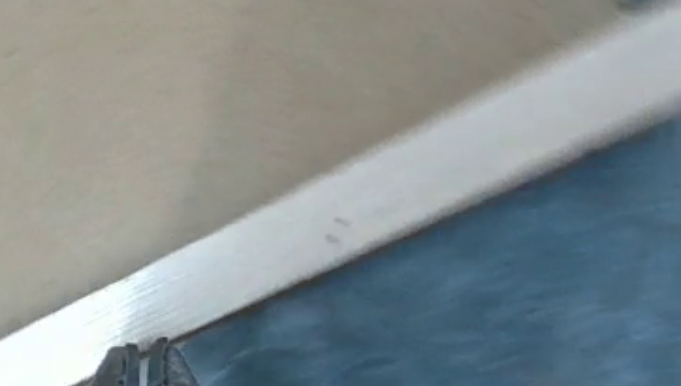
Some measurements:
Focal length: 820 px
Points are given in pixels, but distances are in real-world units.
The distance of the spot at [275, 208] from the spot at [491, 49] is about 49 millimeters.
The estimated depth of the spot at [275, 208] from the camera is 164 millimeters.
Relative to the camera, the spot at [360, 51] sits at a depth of 164 millimeters.
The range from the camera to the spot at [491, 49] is 161 millimeters.
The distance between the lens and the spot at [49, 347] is 168 millimeters.
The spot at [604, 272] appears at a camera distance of 155 millimeters.
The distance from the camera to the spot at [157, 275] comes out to 166 millimeters.
